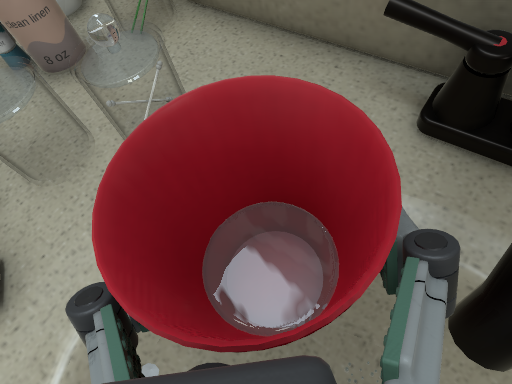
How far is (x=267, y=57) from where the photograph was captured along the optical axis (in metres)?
0.367

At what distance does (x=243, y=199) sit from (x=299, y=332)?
0.373 feet

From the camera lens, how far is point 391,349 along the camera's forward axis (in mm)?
77

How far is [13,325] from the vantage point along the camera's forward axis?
0.853ft

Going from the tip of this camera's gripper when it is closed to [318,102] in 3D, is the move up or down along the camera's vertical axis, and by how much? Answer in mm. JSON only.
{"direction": "up", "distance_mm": 50}

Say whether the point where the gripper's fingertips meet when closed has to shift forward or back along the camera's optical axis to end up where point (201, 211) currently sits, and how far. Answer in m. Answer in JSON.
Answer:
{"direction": "forward", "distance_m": 0.020}

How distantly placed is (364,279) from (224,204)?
4.34 inches

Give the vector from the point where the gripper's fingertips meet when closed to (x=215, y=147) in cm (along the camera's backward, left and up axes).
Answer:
(-0.1, 2.0, 3.6)

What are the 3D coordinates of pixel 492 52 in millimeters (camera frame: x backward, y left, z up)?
(-218, -151, 89)

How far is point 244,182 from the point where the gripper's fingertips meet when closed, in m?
0.033

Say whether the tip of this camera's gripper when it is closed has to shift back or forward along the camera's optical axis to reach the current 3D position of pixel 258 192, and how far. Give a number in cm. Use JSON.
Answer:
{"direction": "forward", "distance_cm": 3.3}

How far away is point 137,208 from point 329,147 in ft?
0.268

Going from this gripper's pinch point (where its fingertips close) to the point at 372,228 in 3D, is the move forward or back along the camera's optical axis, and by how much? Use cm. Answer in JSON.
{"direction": "back", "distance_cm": 4.0}

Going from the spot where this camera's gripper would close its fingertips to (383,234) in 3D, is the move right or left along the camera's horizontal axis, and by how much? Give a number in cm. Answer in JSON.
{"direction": "right", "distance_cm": 3.6}

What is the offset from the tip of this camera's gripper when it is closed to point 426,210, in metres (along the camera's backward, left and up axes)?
(-0.100, -0.128, 0.002)

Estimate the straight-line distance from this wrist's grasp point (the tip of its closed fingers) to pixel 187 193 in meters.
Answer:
0.038

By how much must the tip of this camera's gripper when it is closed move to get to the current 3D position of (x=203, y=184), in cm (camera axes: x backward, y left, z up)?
(-1.2, 2.7, 1.9)

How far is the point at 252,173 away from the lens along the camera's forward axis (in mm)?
178

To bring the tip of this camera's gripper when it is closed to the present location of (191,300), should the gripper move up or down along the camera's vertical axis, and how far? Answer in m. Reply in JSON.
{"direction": "down", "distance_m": 0.032}

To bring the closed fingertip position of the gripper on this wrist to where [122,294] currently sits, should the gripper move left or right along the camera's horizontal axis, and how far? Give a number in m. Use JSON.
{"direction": "left", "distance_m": 0.040}
